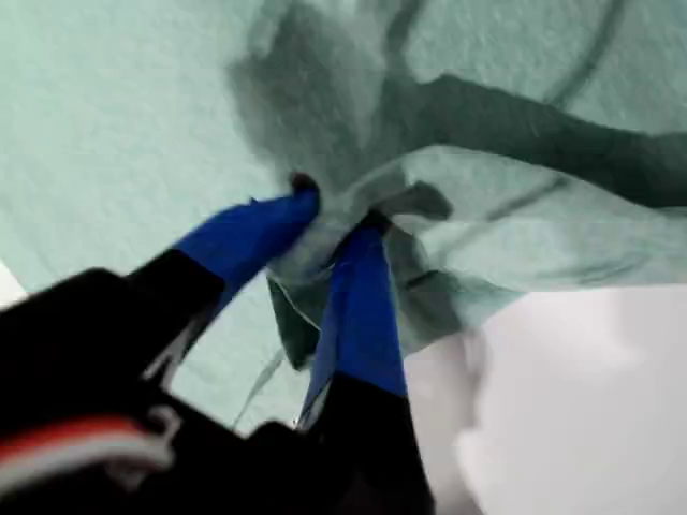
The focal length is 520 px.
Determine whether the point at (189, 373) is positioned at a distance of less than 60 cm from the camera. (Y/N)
Y.
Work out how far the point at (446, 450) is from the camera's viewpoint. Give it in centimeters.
25.5 cm.
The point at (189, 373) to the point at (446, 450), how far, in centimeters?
14.4 cm.
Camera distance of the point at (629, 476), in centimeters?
22.9 cm.
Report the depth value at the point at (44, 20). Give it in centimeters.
19.9 cm.
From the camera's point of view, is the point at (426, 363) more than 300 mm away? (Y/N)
N.
